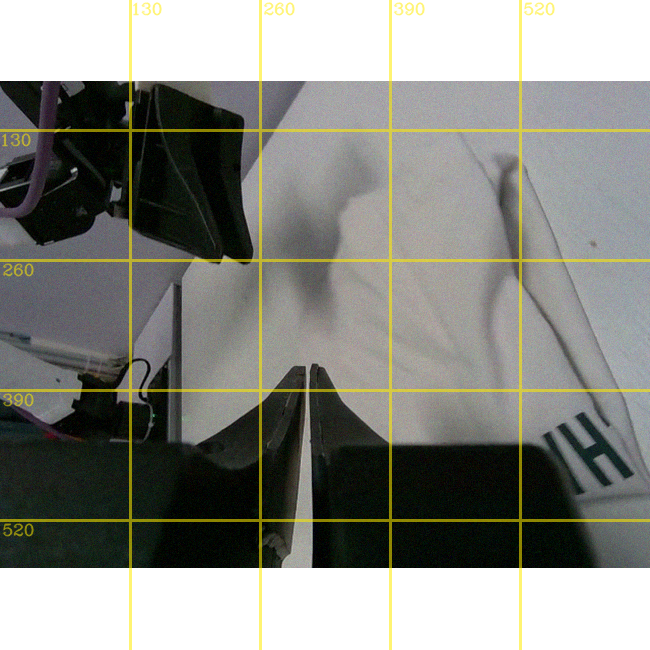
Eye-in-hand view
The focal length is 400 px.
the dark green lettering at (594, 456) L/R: Right
